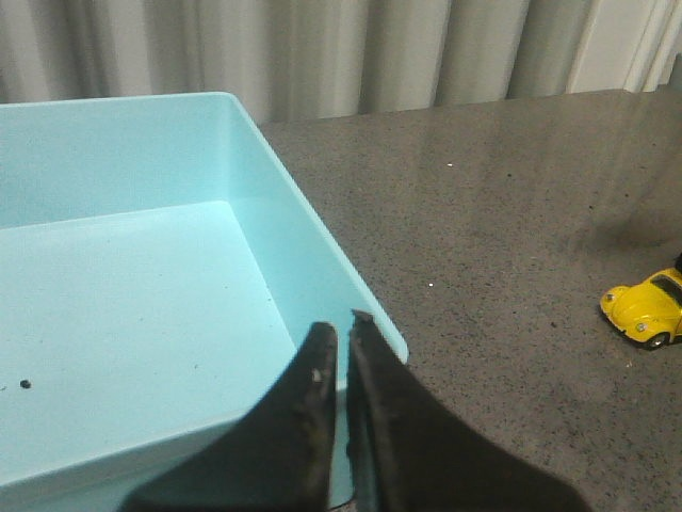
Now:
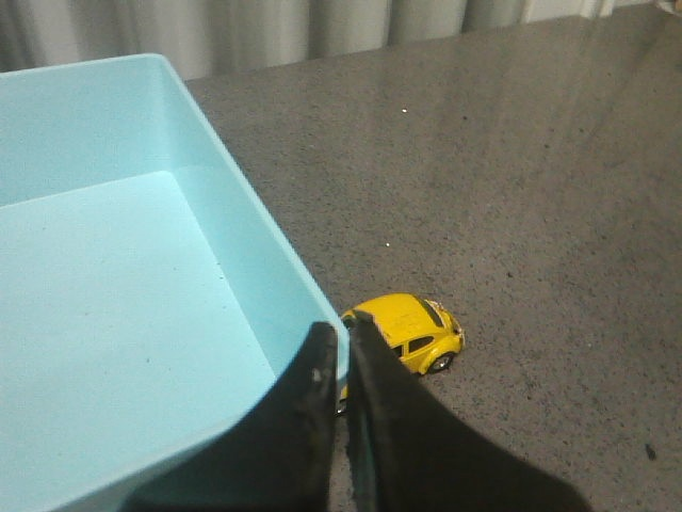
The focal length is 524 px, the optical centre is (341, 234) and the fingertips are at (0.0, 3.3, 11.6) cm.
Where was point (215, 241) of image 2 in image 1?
[266, 266]
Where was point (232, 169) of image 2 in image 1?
[296, 193]
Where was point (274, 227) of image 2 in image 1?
[335, 246]
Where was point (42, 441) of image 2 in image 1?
[92, 427]
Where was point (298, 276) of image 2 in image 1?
[358, 295]
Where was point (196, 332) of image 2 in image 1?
[243, 346]
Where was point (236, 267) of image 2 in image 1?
[285, 290]
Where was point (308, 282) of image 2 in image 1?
[369, 300]
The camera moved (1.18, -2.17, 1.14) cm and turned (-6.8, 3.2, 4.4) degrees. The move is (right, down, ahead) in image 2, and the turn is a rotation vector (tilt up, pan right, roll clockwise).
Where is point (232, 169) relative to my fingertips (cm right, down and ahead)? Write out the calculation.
Same point in image 1: (296, 193)
Lens distortion: small
Without the rotation = (296, 193) rotated by (6.8, -3.2, -4.4) degrees = (260, 134)
Disparity in y = 134 - 169 = -35 px
Pixels from centre = 134 - 234 = -100 px
Depth = (focal length * move down - pixels from centre * move ahead) / disparity = (524 * (-2.17) - (-100) * 1.14) / (-35) = (-1137.08 - (-114)) / (-35) = -1023.08 / (-35) = 29.2 cm
Right of the camera = (x - centre x) * depth / focal length = (232 - 341) * 29.2 / 524 = -6.1 cm
Down from the camera = (y - centre y) * depth / focal length = (169 - 234) * 29.2 / 524 = -3.6 cm
Offset = (right, down, depth) - fingertips = (-6.1, -3.6, 29.2) - (0.0, 3.3, 11.6) = (-6.1, -6.9, 17.6) cm
Between the fingers? no
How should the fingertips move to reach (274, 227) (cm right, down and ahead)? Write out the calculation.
Same point in image 1: (335, 246)
Lens distortion: small
Without the rotation = (335, 246) rotated by (6.8, -3.2, -4.4) degrees = (304, 185)
Disparity in y = 185 - 227 = -42 px
Pixels from centre = 185 - 234 = -49 px
Depth = (focal length * move down - pixels from centre * move ahead) / disparity = (524 * (-2.17) - (-49) * 1.14) / (-42) = (-1137.08 - (-55.86)) / (-42) = -1081.22 / (-42) = 25.7 cm
Right of the camera = (x - centre x) * depth / focal length = (274 - 341) * 25.7 / 524 = -3.3 cm
Down from the camera = (y - centre y) * depth / focal length = (227 - 234) * 25.7 / 524 = -0.3 cm
Offset = (right, down, depth) - fingertips = (-3.3, -0.3, 25.7) - (0.0, 3.3, 11.6) = (-3.3, -3.6, 14.1) cm
Between the fingers? no
